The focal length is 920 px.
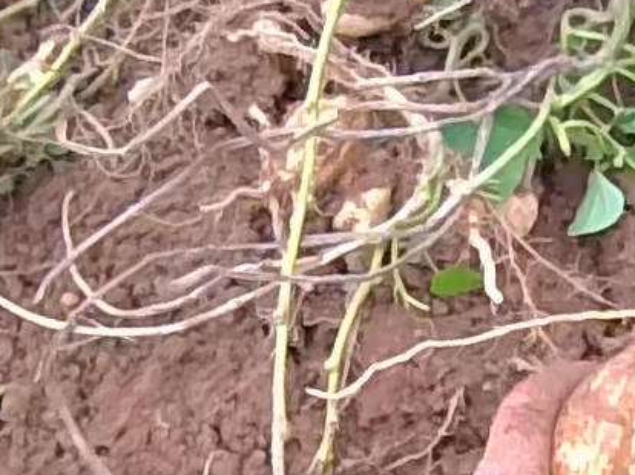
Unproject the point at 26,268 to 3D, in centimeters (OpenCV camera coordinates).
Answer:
(-18.4, 1.9, 58.9)

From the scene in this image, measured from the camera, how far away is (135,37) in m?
0.638

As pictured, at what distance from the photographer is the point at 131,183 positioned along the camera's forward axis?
0.589 metres

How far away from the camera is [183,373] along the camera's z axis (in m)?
0.549

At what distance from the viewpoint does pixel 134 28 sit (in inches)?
25.35

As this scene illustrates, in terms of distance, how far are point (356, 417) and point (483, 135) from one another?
170mm

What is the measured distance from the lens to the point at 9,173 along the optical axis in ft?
1.874

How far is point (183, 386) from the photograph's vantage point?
1.795 feet

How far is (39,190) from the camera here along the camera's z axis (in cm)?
58.3

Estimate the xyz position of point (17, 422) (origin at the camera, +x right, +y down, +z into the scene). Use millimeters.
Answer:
(-181, 110, 569)

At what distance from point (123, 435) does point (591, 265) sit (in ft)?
0.944

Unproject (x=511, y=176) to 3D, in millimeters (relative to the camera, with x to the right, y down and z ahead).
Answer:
(102, -32, 486)

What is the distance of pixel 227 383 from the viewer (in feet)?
1.767

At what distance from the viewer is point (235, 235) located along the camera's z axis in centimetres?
55.3

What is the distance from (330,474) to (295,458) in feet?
0.079
